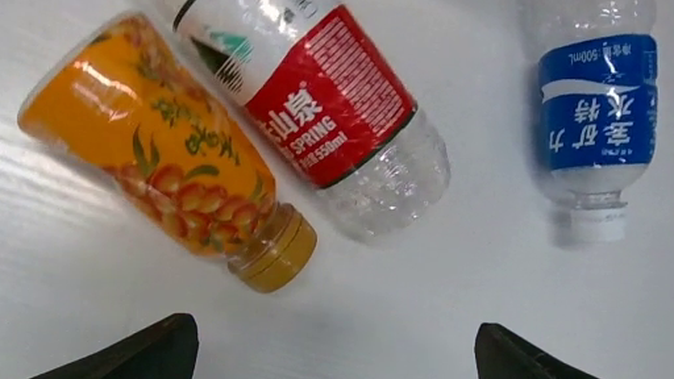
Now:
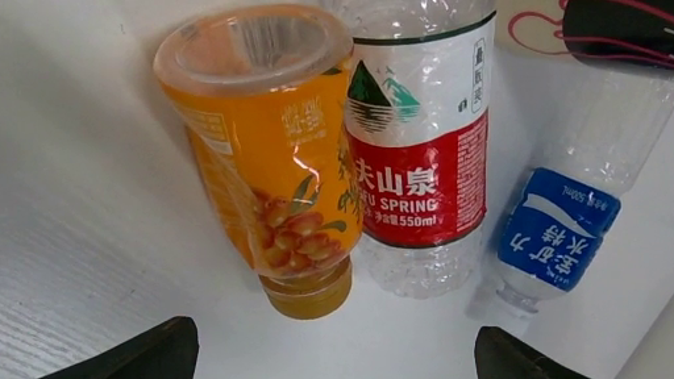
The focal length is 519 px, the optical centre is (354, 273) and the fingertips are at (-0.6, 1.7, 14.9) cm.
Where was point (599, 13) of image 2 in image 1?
out of view
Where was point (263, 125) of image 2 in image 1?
[68, 108]
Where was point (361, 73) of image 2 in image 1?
[199, 46]
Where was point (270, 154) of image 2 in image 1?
[92, 130]
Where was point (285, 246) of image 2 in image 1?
[168, 209]
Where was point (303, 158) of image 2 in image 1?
[118, 119]
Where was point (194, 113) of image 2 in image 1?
[31, 130]
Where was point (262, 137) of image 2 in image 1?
[75, 118]
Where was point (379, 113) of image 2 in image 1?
[230, 69]
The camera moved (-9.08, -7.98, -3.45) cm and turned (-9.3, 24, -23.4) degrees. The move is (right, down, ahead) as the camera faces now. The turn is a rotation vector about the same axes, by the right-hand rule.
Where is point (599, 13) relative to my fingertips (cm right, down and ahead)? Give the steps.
Same point in image 1: out of view, so can't triangulate
Depth: about 21.2 cm
Right of the camera: about 10.2 cm
Down from the camera: about -10.8 cm
Offset = (right, down, depth) - fingertips = (10.2, -10.8, 21.2) - (-0.6, 1.7, 14.9) = (10.8, -12.5, 6.3) cm
Would closing now pinch that exact spot? no
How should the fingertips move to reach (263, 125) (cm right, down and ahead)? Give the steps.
Same point in image 1: (68, 108)
Lens distortion: small
Without the rotation = (68, 108) rotated by (9.3, -24, 23.4) degrees = (-200, -304)
Disparity in x = -200 - 263 = -463 px
Pixels from centre = -200 - 354 = -554 px
Depth = (focal length * move right - pixels from centre * move ahead) / disparity = (519 * (-9.08) - (-554) * (-3.45)) / (-463) = (-4712.52 - 1911.3) / (-463) = -6623.82 / (-463) = 14.3 cm
Right of the camera = (x - centre x) * depth / focal length = (263 - 354) * 14.3 / 519 = -2.5 cm
Down from the camera = (y - centre y) * depth / focal length = (125 - 273) * 14.3 / 519 = -4.1 cm
Offset = (right, down, depth) - fingertips = (-2.5, -4.1, 14.3) - (-0.6, 1.7, 14.9) = (-1.9, -5.8, -0.6) cm
Would closing now pinch that exact spot? no
